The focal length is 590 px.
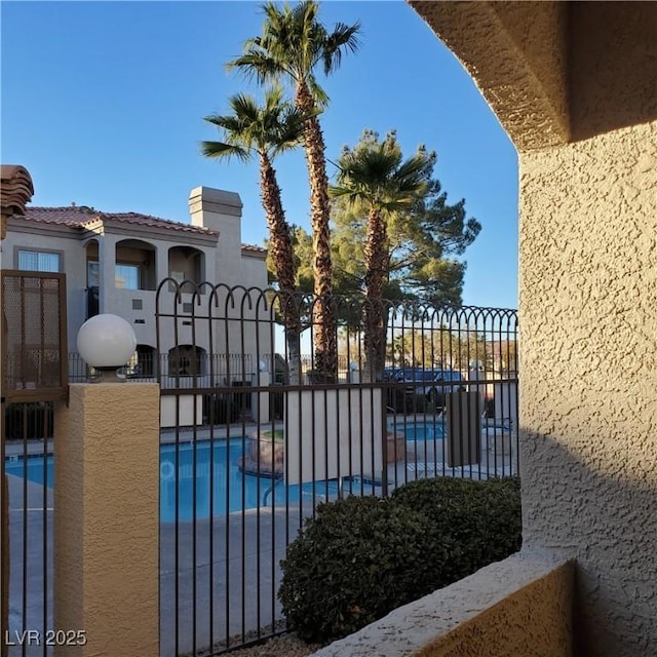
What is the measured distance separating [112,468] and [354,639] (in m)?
1.97

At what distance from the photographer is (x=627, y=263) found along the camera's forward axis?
1941 millimetres

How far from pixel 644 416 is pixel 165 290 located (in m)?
18.0

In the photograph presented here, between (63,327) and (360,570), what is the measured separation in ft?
7.44

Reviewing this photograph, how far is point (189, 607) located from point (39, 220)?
54.1ft

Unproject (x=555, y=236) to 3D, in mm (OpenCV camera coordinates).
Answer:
(825, -333, 2131)

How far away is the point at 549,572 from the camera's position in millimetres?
1931

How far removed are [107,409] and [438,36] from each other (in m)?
2.39

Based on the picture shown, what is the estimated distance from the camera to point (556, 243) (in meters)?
2.12

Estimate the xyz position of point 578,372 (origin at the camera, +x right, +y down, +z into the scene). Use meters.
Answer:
(0.87, 0.15, 2.04)

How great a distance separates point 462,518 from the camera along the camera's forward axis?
4.20m

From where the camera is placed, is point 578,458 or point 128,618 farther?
point 128,618

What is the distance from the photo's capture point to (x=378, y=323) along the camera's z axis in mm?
5172

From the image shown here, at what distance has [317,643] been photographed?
390 centimetres

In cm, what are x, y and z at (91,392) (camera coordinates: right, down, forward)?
(-123, 33, 305)

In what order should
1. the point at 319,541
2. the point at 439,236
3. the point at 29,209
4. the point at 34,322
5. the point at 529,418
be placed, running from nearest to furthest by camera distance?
the point at 529,418 < the point at 34,322 < the point at 319,541 < the point at 29,209 < the point at 439,236

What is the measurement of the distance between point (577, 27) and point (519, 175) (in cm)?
53

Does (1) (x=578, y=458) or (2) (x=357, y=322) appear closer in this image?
(1) (x=578, y=458)

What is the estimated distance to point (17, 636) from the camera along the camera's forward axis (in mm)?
3705

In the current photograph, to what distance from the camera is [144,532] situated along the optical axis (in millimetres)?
3262

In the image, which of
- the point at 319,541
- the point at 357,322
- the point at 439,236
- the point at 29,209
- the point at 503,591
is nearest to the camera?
the point at 503,591

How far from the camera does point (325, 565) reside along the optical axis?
3.73 meters

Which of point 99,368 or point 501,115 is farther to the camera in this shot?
point 99,368
